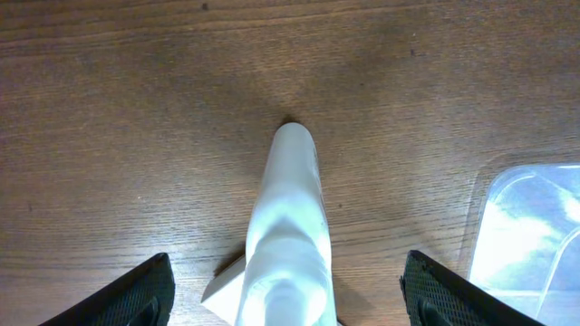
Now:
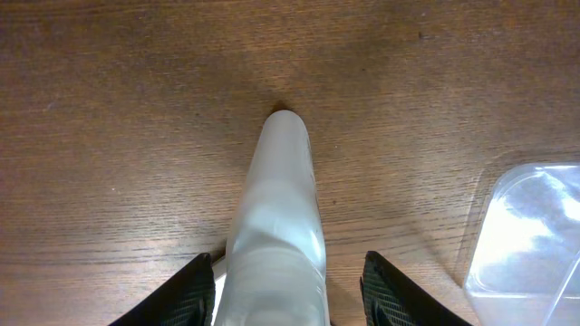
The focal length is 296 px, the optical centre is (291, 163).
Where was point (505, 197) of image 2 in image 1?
[500, 198]
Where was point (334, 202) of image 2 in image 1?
[340, 205]
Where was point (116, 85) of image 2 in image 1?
[143, 104]
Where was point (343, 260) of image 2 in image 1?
[350, 260]
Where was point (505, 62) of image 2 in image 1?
[491, 73]
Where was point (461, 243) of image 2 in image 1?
[462, 242]
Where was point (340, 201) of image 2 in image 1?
[345, 204]
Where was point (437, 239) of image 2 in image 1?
[438, 239]
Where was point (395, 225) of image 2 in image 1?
[398, 226]
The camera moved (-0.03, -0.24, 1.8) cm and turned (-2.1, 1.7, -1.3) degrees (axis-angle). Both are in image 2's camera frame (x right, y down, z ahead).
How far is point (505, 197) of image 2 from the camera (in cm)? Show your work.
Match in image 1: (500, 198)
Lens distortion: small
Without the rotation = (500, 198) rotated by (2.1, -1.7, 1.3) degrees = (486, 191)
Shift in x = 486 - 505 = -19 px
Pixels from centre = 486 - 291 = 195 px
Depth = (focal length * move right - pixels from centre * move ahead) / shift = (296 * (-0.03) - 195 * 1.8) / (-19) = (-8.88 - 351) / (-19) = -359.88 / (-19) = 18.9 cm
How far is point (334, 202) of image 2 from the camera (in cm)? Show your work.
Match in image 1: (340, 205)
Lens distortion: small
Without the rotation = (340, 205) rotated by (2.1, -1.7, 1.3) degrees = (330, 195)
Shift in y = 195 - 202 = -7 px, too small to triangulate
Depth ~ 19.5 cm
